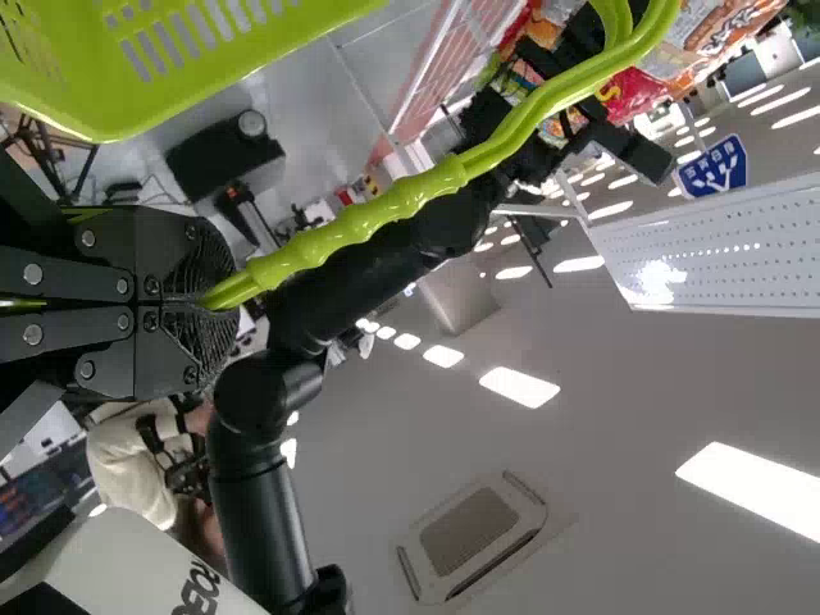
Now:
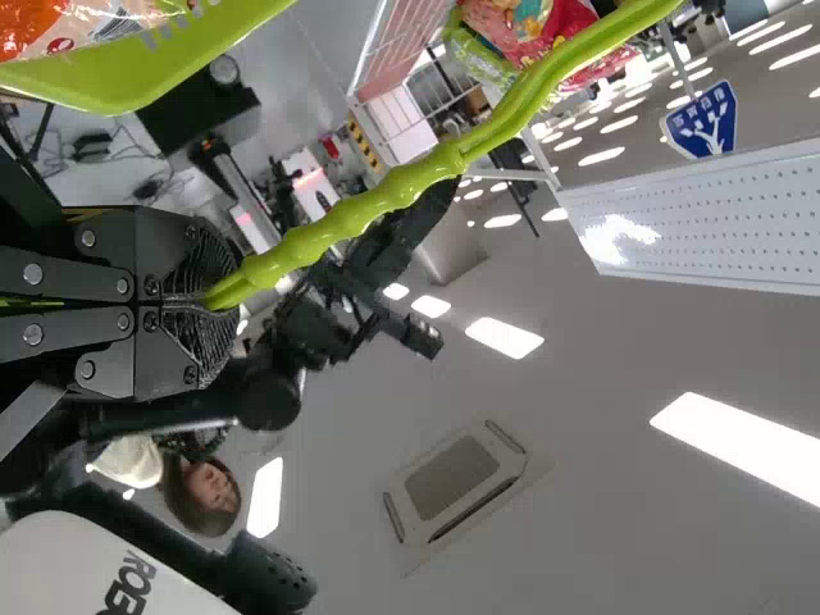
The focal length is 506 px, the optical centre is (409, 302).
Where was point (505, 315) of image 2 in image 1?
[520, 365]
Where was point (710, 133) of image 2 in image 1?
[722, 184]
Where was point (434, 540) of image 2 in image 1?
[452, 597]
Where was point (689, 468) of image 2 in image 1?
[721, 522]
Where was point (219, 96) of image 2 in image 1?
[246, 147]
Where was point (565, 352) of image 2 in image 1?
[583, 402]
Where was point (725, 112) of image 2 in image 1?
[736, 164]
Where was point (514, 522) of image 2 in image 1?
[536, 578]
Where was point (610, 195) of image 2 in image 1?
[645, 228]
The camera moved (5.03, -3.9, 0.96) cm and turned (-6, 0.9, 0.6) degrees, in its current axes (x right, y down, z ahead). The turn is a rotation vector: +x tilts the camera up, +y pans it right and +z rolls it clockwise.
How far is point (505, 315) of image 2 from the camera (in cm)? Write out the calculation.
Same point in image 1: (520, 365)
Lens distortion: small
With the camera's turn undone = (520, 365) rotated by (6, -0.9, -0.6) degrees = (511, 310)
Parallax in x = 511 − 505 = 6 px, too small to triangulate
Estimated depth ≈ 431.1 cm
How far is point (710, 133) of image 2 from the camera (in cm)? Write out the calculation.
Same point in image 1: (722, 184)
Lens distortion: small
With the camera's turn undone = (722, 184) rotated by (6, -0.9, -0.6) degrees = (719, 125)
Parallax in x = 719 − 710 = 9 px, too small to triangulate
Estimated depth ≈ 257.3 cm
